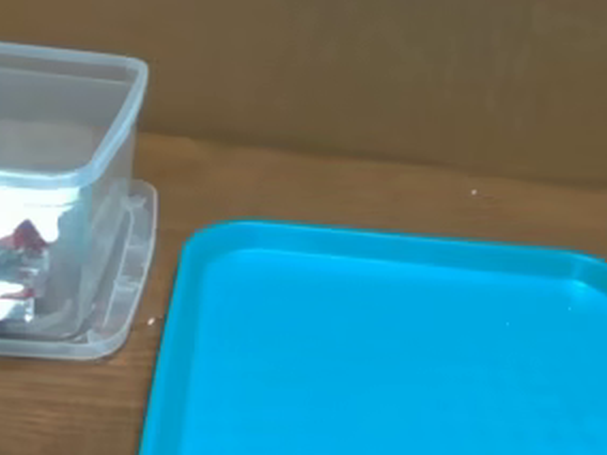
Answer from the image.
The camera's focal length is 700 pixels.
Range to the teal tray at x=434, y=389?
About 0.367 m.
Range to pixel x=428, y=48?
About 0.585 m.
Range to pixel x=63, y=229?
About 0.314 m.
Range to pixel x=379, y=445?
About 0.326 m.
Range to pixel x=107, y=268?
About 0.414 m.
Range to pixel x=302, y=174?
About 0.585 m.
